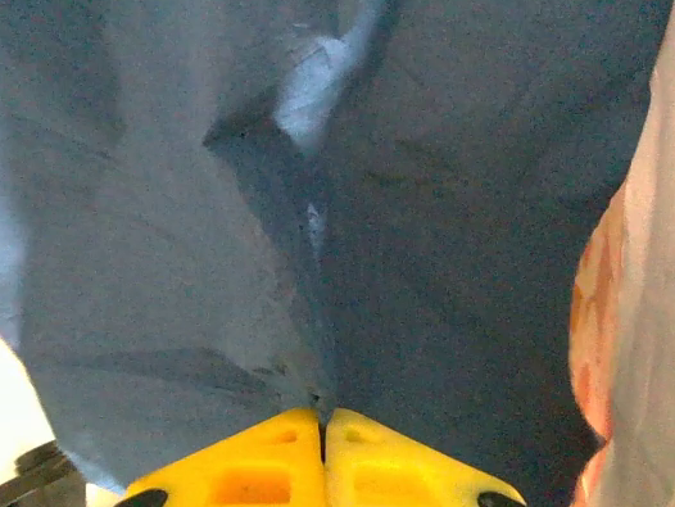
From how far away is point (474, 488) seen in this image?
6.5 centimetres

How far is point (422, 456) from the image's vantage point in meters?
0.073

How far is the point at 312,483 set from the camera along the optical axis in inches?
2.58

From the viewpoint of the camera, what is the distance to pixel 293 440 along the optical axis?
8.0cm

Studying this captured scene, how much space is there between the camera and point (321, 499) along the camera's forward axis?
0.204ft

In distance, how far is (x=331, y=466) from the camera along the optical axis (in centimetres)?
7.0

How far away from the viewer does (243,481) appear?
0.071m

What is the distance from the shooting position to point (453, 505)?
6.2cm
